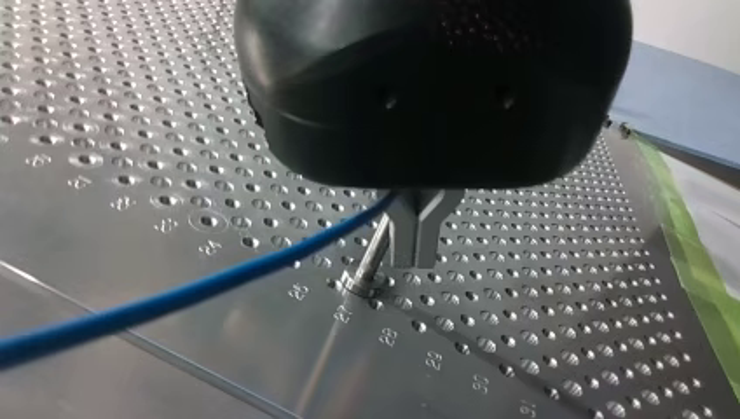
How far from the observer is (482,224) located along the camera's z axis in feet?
1.075

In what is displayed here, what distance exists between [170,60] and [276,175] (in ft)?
0.454

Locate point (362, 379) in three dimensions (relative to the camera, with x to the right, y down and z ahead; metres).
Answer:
(-0.005, 0.054, 0.186)

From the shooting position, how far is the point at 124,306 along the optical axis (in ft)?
0.567

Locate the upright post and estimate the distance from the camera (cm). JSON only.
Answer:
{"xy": [374, 254], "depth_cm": 22.0}

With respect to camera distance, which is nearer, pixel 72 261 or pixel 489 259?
pixel 72 261

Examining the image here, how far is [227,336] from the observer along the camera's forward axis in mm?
180

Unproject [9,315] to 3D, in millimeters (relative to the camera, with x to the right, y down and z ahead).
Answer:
(-107, 26, 156)

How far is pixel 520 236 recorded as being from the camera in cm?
33.2

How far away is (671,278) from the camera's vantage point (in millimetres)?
368

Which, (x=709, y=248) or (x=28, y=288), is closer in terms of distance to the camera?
(x=28, y=288)

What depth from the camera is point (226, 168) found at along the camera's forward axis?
26.9 centimetres

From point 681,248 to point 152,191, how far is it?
0.395 metres

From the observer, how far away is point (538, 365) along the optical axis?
9.05 inches

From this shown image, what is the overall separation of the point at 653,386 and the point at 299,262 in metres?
0.175

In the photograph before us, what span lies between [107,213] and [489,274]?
0.182 m

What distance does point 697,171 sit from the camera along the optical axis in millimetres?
725

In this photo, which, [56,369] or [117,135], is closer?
[56,369]
